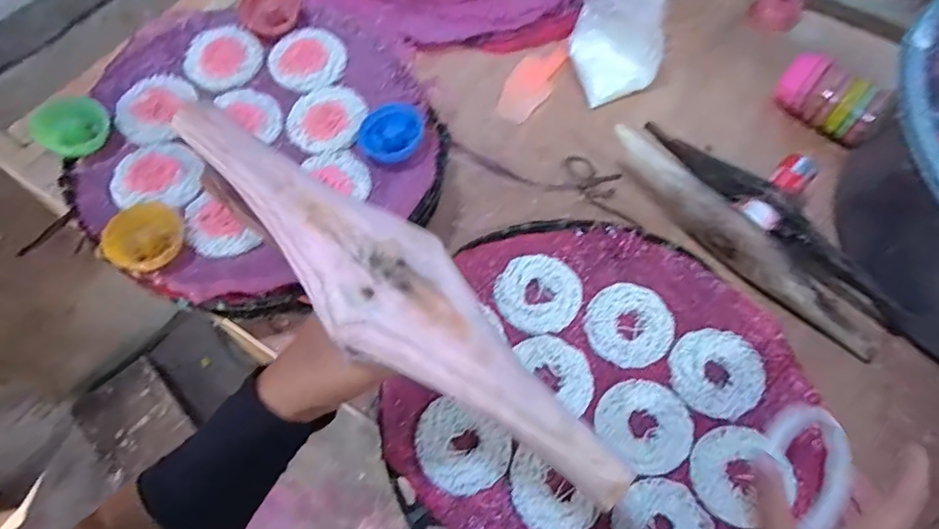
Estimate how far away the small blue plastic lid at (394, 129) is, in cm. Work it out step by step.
Opposite edges: (356, 133), (423, 133)
Actual size ~ 6.4 cm
Size in the image = 423 - 356 = 67 px
Focal length ~ 550 px
Distance from the camera = focal length * actual size / size in the image = 550 * 6.4 / 67 = 52.5 cm
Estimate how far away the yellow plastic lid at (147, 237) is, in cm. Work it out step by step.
Opposite edges: (99, 237), (184, 237)
Actual size ~ 7.3 cm
Size in the image = 184 - 99 = 85 px
Distance from the camera = focal length * actual size / size in the image = 550 * 7.3 / 85 = 47.2 cm
